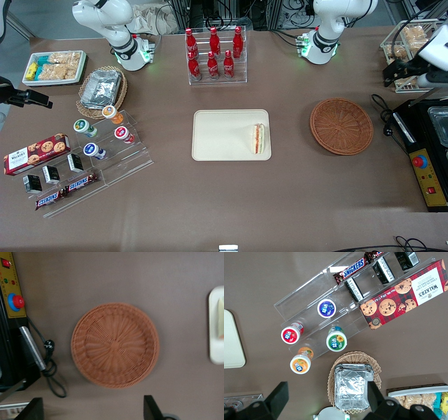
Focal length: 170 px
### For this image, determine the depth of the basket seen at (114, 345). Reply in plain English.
It's 609 mm away.

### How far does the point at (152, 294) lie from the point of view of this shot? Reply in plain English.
It's 588 mm away.

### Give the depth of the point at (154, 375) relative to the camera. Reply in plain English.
Around 634 mm.

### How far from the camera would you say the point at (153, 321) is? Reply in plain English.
About 603 mm from the camera.

